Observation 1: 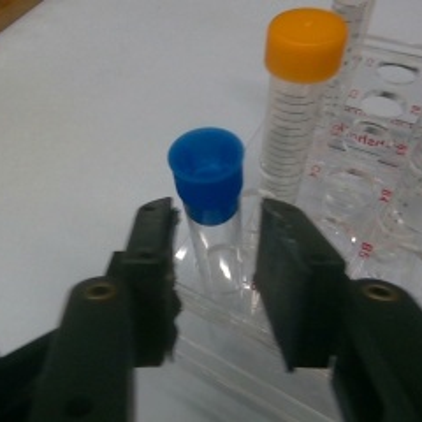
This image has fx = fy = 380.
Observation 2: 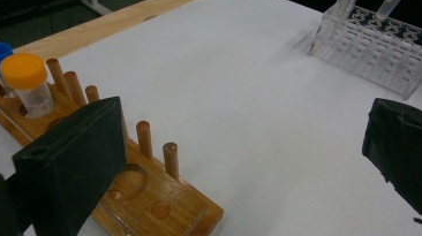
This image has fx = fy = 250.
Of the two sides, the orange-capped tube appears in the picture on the left.
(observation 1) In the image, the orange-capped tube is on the right.
